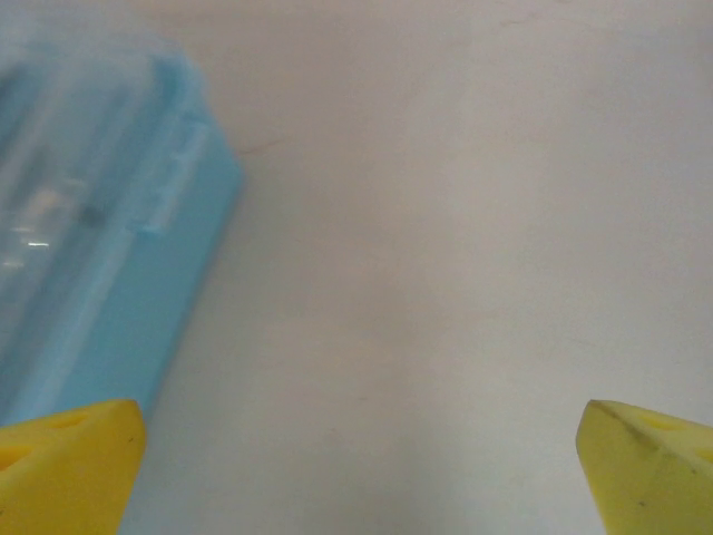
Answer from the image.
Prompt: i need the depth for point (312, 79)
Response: ~26.9cm.

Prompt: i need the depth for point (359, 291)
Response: ~21.0cm.

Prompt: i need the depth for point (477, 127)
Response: ~23.6cm.

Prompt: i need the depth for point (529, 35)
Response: ~25.5cm.

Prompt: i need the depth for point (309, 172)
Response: ~24.1cm.

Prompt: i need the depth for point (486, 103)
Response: ~24.1cm.

